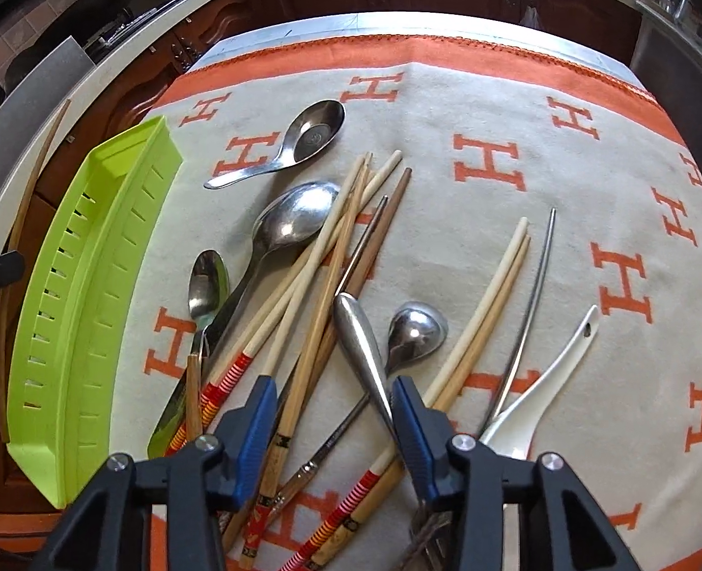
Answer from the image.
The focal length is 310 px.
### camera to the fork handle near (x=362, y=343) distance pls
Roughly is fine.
Approx. 14 cm

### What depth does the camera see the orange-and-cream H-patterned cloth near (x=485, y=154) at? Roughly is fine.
Approx. 18 cm

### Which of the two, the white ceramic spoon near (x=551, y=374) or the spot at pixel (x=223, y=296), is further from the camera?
The spot at pixel (x=223, y=296)

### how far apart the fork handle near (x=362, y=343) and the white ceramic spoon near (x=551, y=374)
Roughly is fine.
Approx. 9 cm

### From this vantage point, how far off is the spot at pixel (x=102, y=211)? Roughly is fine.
Approx. 23 cm

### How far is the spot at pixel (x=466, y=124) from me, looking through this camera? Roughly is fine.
Approx. 19 cm

